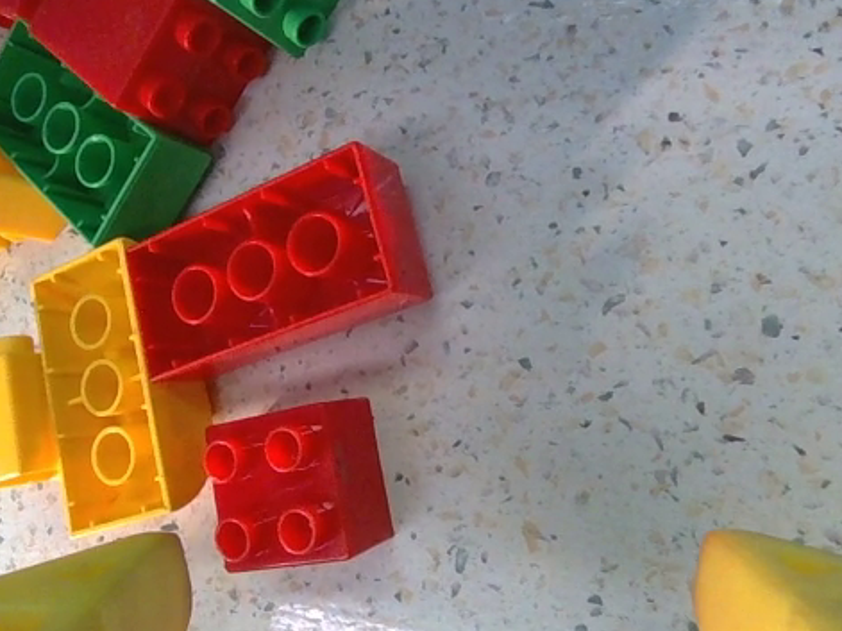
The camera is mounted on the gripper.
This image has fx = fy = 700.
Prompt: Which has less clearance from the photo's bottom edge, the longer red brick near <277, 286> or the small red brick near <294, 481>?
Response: the small red brick

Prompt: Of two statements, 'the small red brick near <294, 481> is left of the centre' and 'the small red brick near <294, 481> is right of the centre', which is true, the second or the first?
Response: the first

